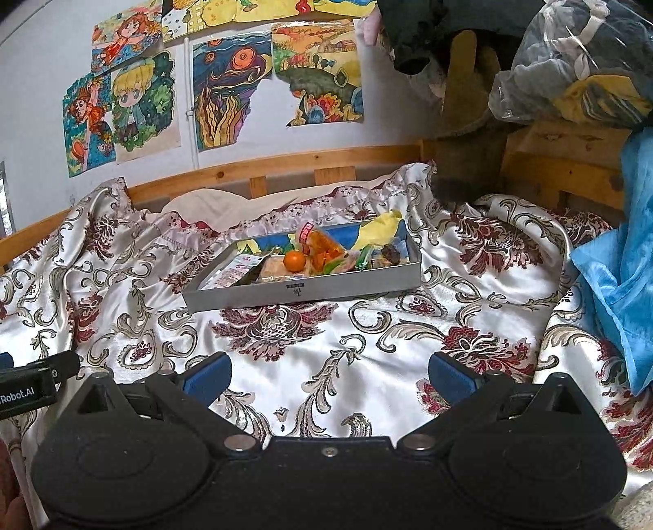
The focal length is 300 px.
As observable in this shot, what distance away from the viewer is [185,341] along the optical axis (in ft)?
1.15

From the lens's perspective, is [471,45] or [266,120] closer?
[471,45]

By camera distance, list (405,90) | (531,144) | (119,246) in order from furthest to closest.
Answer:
(405,90) → (119,246) → (531,144)

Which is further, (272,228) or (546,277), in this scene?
(272,228)

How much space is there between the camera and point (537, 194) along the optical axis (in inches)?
17.19

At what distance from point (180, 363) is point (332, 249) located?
27.4 cm

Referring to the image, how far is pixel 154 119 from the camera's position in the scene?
2.474 feet

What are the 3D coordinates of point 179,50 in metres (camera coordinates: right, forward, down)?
(-0.479, 0.669, -0.735)

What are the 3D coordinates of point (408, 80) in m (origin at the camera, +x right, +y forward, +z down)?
(0.222, 0.710, -0.573)

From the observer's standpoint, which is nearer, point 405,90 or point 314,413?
point 314,413

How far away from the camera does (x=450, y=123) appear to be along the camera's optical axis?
463 millimetres

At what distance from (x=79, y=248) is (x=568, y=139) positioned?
0.97 m

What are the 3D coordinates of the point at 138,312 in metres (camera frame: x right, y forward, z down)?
(-0.319, 0.432, 0.050)

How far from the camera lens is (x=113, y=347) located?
333 mm

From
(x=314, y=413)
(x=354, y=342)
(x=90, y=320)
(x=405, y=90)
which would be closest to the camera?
(x=314, y=413)

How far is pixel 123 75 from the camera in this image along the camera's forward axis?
0.66 metres

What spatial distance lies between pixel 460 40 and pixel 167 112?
0.84 metres

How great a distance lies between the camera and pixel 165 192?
2.627ft

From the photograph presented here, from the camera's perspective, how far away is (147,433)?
51 millimetres

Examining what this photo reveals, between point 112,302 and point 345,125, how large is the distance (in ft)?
2.56

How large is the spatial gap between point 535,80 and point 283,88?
731mm

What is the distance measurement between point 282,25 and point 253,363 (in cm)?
95.1

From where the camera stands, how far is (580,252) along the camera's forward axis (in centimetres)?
25.3
